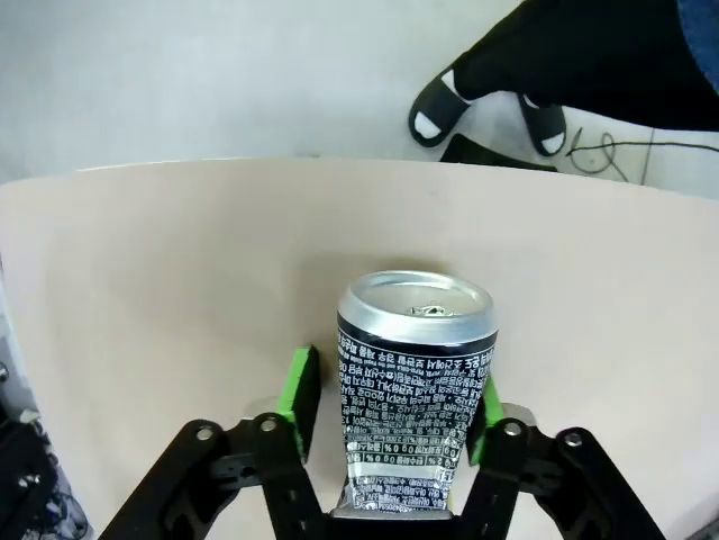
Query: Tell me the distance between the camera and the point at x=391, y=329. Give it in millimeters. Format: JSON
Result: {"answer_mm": 106}
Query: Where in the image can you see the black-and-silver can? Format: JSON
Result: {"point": [415, 384]}
